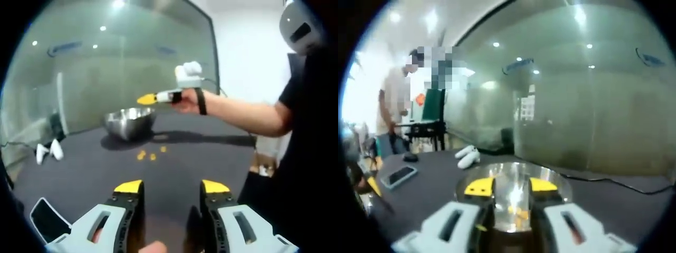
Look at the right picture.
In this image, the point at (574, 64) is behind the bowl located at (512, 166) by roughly 123 mm.
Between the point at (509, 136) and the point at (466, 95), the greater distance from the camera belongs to the point at (466, 95).
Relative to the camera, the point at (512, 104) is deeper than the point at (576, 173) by 271 mm.
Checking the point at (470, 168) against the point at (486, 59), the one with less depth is the point at (470, 168).
